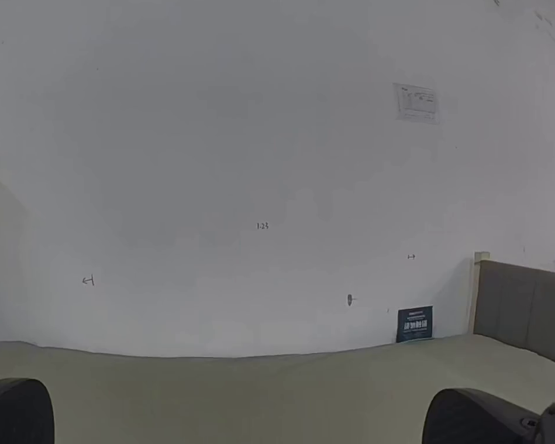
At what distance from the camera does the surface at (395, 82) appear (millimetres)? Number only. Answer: 1275
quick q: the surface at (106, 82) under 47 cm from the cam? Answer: No.
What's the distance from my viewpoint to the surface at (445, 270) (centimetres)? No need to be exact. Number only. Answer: 132
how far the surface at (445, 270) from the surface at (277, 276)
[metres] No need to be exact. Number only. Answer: 0.75
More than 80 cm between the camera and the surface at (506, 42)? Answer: Yes.
